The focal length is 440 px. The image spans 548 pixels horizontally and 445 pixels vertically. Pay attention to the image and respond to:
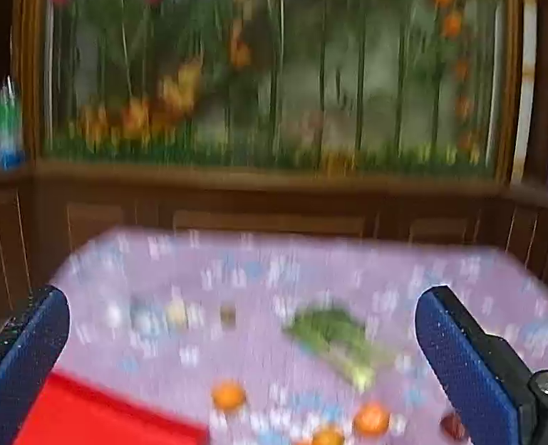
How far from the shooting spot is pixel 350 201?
1.49 meters

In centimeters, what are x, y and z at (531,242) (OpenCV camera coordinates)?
(99.8, 10.7, 149.4)

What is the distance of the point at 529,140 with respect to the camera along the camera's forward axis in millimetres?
1599

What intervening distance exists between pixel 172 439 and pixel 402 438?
0.763ft

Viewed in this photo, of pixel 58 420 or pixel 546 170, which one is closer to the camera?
pixel 58 420

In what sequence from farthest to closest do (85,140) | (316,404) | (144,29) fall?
(85,140), (144,29), (316,404)

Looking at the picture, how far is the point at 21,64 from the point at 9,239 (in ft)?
2.18

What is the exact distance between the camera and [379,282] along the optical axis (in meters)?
0.76

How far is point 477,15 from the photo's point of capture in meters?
1.40

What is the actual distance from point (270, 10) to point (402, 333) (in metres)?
1.18

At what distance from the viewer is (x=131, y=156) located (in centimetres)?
149.4

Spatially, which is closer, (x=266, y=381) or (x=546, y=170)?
(x=266, y=381)

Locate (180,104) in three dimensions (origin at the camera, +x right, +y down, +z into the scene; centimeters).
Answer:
(-32.0, -40.3, 144.1)

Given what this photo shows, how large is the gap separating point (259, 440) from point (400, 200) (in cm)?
122.1

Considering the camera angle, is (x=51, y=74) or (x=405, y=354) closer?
(x=405, y=354)

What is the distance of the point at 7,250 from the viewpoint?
1.46m

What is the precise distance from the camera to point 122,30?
53.64 inches

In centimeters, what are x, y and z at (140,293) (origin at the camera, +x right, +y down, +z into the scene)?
(-20.7, 11.6, 66.3)

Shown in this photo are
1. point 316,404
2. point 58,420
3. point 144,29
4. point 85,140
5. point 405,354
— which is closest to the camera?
point 58,420

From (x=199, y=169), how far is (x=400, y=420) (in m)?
1.22

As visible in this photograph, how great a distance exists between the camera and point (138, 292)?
66.7 centimetres

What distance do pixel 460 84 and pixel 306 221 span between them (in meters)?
0.78

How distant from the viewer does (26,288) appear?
5.096 feet
